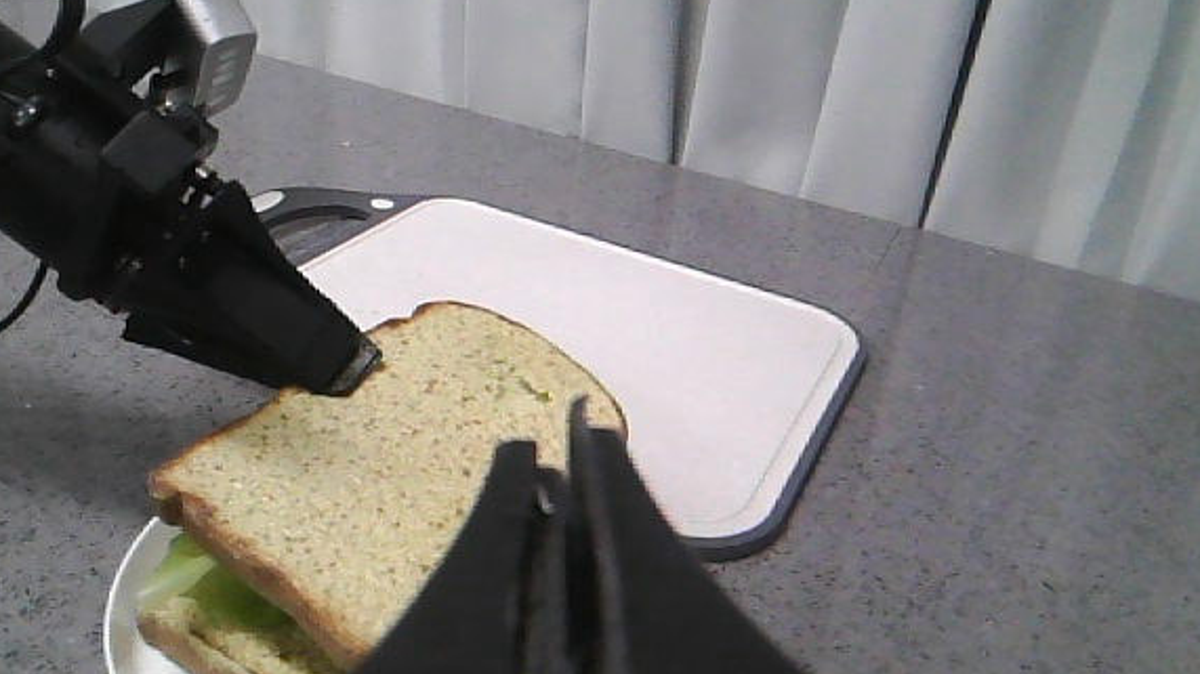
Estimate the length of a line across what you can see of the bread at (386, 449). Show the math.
Real size ≈ 13.7 cm
Endpoints: (242, 578), (523, 328)
Size in the image = √((523 - 242)² + (578 - 328)²) = 376 px
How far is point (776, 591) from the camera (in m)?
0.408
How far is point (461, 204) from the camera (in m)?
0.707
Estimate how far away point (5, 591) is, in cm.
37.3
